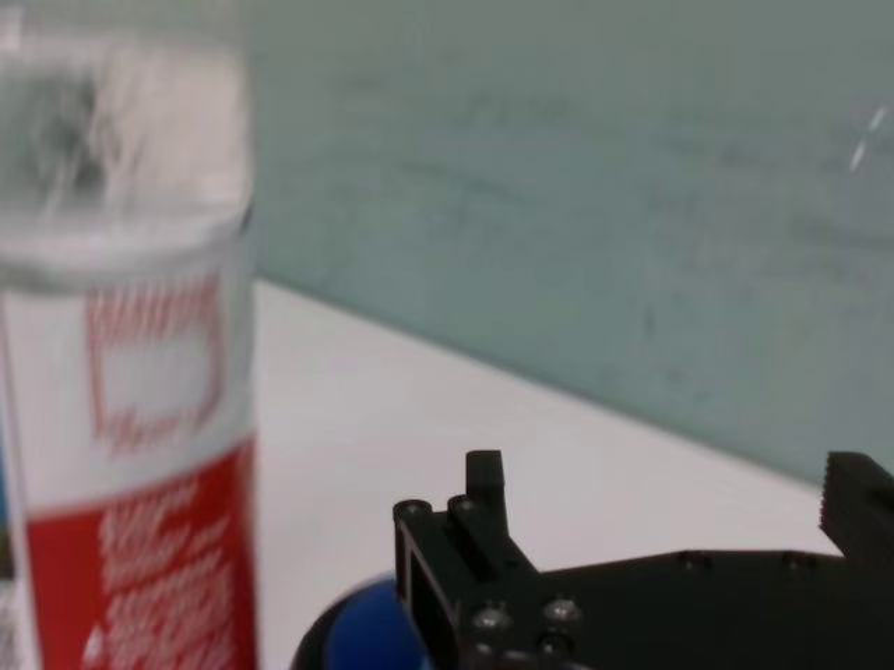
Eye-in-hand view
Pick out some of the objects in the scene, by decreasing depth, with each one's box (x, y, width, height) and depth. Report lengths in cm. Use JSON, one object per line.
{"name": "blue and black round object", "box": [292, 581, 133, 89], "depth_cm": 18.3}
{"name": "red and white spray can", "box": [0, 27, 257, 643], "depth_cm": 12.2}

